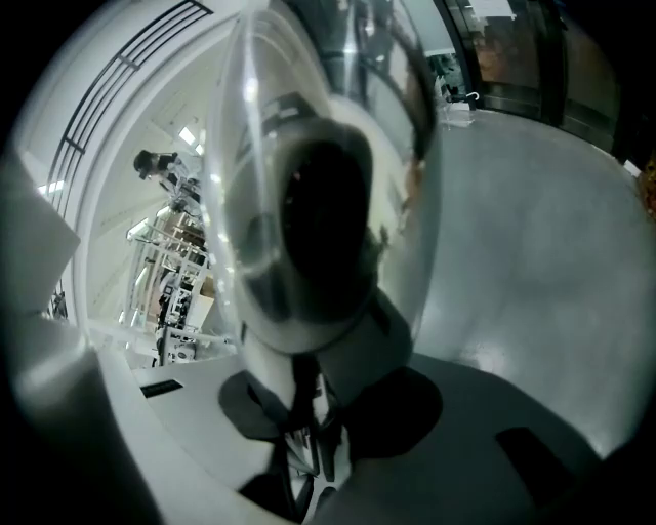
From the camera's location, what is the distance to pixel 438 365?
1.827 ft

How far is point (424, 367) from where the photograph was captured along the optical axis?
0.58m

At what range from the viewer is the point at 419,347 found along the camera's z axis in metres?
0.63

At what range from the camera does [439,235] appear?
29.96 inches
